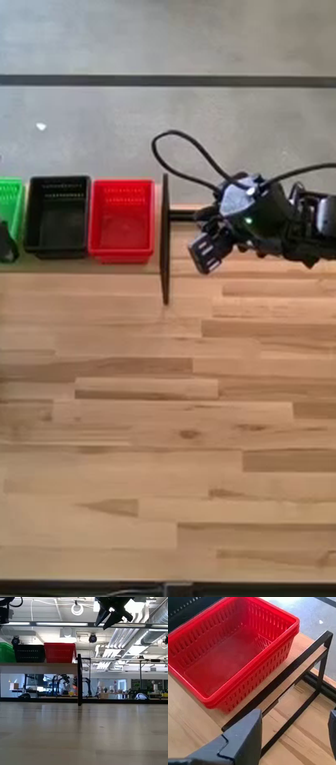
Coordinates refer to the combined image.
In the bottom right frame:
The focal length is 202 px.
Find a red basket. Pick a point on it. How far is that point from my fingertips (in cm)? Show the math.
Where the fingertips would meet: at (297, 715), depth ≈ 10.9 cm
Red basket: at (227, 657), depth ≈ 30.7 cm
Ahead = object depth − fingertip depth = 30.7 − 10.9 = 19.8 cm
Right of the fingertips ≈ -8.7 cm
Down from the fingertips ≈ -5.6 cm
Straight-line distance = √(ahead² + right² + down²) = √(19.8² + (-8.7)² + (-5.6)²) = 22.3 cm
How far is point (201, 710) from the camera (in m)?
0.436
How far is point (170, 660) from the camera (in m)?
0.264
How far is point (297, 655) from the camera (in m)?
0.306
